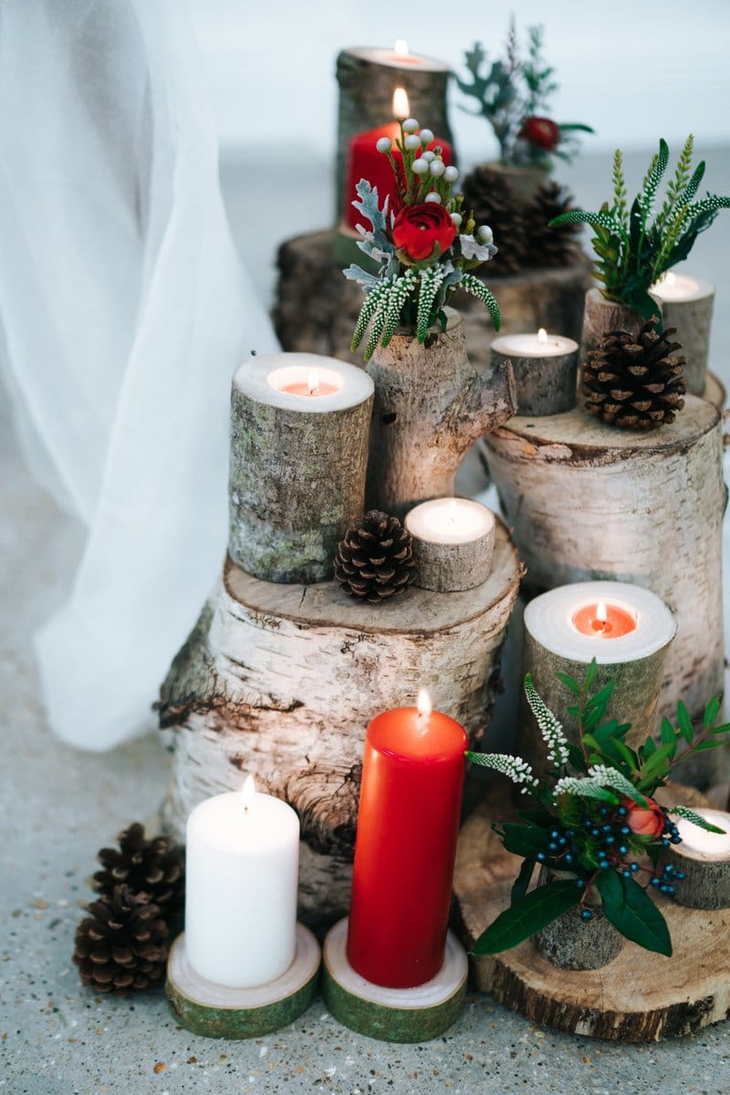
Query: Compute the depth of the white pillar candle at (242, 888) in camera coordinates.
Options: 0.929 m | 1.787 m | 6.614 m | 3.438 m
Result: 0.929 m
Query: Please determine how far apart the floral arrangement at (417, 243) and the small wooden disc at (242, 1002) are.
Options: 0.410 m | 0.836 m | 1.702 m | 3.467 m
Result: 0.410 m
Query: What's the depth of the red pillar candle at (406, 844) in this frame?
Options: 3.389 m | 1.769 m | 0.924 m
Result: 0.924 m
